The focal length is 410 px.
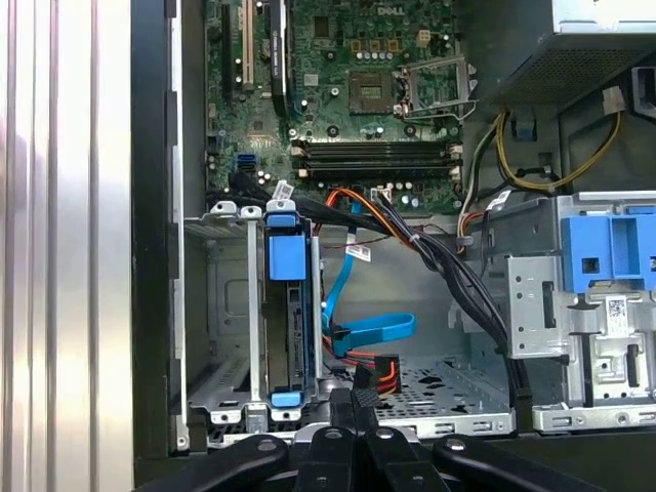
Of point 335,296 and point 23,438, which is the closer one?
point 335,296

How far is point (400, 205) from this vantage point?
390 millimetres

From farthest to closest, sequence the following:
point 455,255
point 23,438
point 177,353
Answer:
1. point 23,438
2. point 455,255
3. point 177,353

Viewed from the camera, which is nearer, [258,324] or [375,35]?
[258,324]

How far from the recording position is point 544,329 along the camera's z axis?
0.799 ft

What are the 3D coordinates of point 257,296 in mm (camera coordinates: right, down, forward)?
(-41, 27, 245)

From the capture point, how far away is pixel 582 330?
240mm

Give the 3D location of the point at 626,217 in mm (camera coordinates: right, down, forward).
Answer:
(179, -20, 240)

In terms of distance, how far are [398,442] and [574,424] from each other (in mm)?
179

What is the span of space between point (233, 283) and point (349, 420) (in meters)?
0.273

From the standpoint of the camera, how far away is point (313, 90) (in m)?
0.392

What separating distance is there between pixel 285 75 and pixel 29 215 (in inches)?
11.19

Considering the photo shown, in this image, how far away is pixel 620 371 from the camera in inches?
9.72

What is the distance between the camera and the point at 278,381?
0.243 meters

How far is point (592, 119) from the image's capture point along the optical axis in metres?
0.361

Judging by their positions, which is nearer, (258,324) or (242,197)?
(258,324)

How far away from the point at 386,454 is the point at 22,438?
0.421 meters

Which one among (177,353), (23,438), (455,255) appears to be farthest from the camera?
(23,438)

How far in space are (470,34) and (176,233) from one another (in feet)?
1.093

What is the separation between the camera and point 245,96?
384 mm

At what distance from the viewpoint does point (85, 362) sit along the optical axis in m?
0.384

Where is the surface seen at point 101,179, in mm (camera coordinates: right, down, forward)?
(-220, -71, 394)

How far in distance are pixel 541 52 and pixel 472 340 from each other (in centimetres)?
24.7
